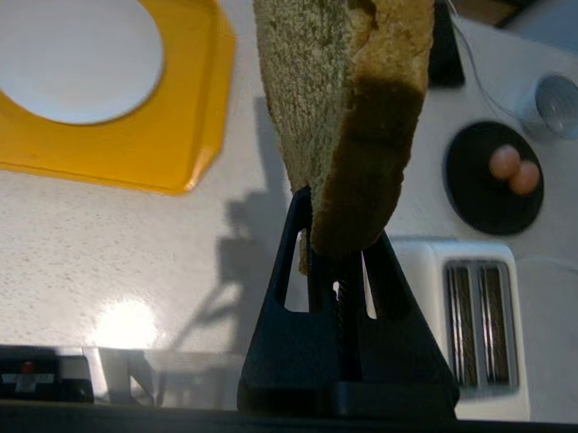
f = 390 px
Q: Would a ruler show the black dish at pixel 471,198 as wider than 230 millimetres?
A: No.
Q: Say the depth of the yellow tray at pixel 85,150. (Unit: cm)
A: 47.2 centimetres.
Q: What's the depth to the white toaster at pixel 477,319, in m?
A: 0.423 metres.
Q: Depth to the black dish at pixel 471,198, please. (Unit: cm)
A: 59.1 centimetres.
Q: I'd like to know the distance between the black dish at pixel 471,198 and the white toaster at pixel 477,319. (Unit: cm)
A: 23.1 centimetres.
